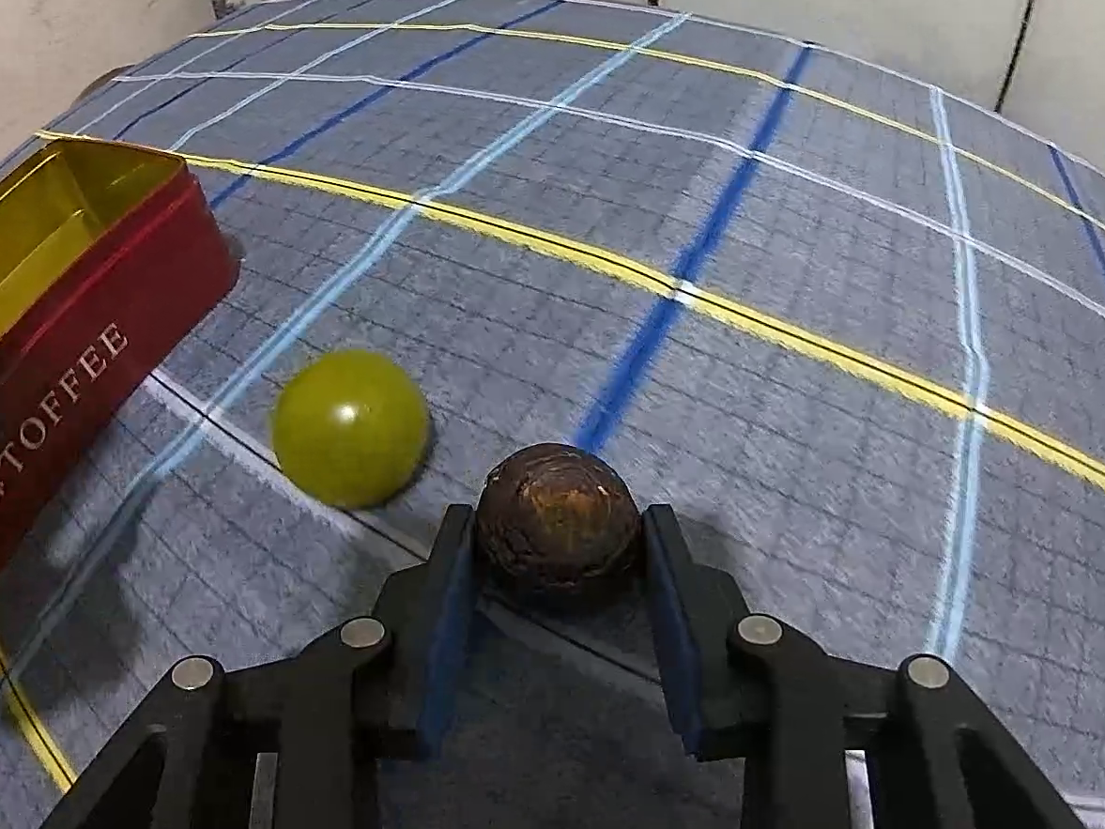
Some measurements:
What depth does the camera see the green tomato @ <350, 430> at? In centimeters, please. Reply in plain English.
The range from the camera to the green tomato @ <350, 430> is 11.3 centimeters.
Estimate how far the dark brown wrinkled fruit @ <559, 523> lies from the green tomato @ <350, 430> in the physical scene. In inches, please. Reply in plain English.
Between the green tomato @ <350, 430> and the dark brown wrinkled fruit @ <559, 523>, the distance is 1.8 inches.
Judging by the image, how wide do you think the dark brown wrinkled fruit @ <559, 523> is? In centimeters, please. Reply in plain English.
A grasp on the dark brown wrinkled fruit @ <559, 523> requires a jaw opening of about 3.2 centimeters.
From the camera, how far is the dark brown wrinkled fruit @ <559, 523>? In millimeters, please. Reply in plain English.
Measured from the camera, the dark brown wrinkled fruit @ <559, 523> is 106 millimeters away.
